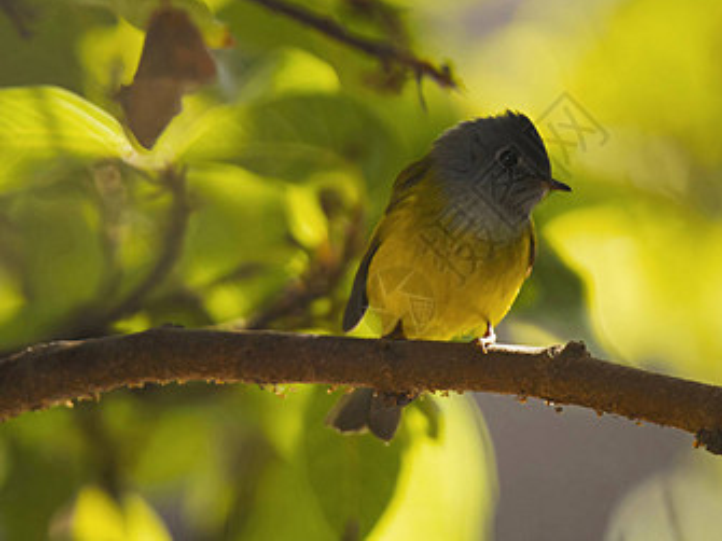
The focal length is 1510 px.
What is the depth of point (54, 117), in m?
0.44
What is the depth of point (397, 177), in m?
0.49
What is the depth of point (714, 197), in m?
0.53
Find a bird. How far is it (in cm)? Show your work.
Pixel: (449, 248)
Opposite edges: (350, 429), (522, 115)
Apparent span = √((522 − 350)² + (429 − 115)²) = 358 px
Real span ≈ 11.8 cm
Depth = focal length × real span ÷ apparent span = 1510 × 11.8 ÷ 358 = 49.8 cm
